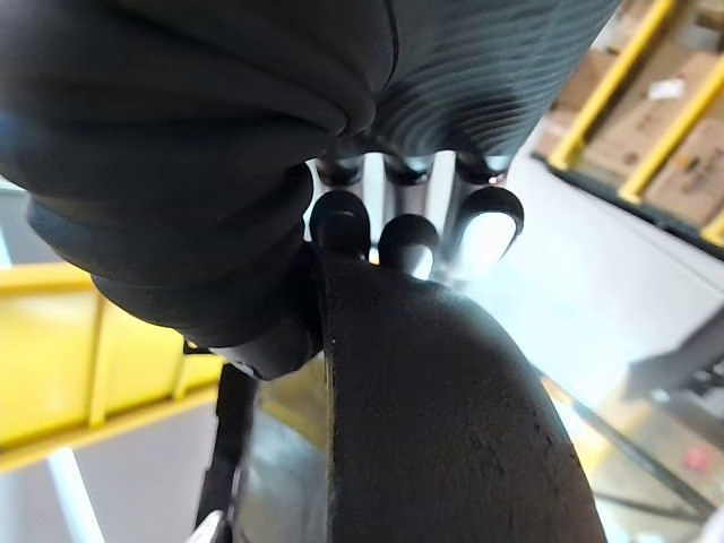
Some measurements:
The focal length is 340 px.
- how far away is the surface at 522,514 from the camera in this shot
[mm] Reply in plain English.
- The surface at 522,514 is at a depth of 52 mm.
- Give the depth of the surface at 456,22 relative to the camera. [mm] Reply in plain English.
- The surface at 456,22 lies at roughly 54 mm from the camera.
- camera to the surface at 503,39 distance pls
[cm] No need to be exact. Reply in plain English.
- The distance between the lens and the surface at 503,39 is 6 cm.
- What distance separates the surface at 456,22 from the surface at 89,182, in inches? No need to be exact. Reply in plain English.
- The surface at 456,22 and the surface at 89,182 sit about 2 in from each other.
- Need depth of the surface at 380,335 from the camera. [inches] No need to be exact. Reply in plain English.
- The surface at 380,335 is at a depth of 3 in.
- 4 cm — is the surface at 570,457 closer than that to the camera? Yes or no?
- No
